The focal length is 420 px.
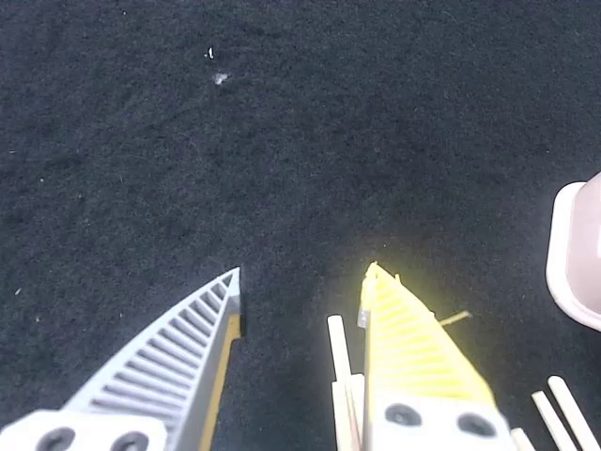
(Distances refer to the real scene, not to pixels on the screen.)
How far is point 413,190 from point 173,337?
0.145 metres

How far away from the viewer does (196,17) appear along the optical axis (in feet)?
0.770

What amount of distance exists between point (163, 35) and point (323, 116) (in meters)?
0.096

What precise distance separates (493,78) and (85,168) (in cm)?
22.0

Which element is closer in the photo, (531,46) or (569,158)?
(569,158)

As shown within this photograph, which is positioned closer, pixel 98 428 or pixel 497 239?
pixel 98 428

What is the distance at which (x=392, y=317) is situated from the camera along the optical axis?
0.360ft

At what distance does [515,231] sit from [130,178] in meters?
0.181

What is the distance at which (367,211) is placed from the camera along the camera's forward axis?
0.652 feet

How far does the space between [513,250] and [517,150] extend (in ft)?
0.191

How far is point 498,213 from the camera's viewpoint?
0.207 meters

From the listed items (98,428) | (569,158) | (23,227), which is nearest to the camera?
(98,428)

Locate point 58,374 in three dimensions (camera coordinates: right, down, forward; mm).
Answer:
(-87, 54, 154)

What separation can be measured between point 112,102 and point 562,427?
0.243m

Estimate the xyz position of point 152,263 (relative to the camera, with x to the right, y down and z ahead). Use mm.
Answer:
(-61, 16, 176)

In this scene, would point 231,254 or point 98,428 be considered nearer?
point 98,428

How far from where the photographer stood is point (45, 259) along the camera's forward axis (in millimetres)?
171

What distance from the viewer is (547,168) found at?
8.73 inches

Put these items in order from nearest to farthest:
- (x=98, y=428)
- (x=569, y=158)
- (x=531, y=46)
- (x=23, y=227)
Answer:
(x=98, y=428) < (x=23, y=227) < (x=569, y=158) < (x=531, y=46)

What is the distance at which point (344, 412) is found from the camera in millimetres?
163

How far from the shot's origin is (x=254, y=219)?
19.0cm

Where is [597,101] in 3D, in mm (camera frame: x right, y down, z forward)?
(173, -72, 246)

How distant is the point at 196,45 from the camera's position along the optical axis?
0.227 m
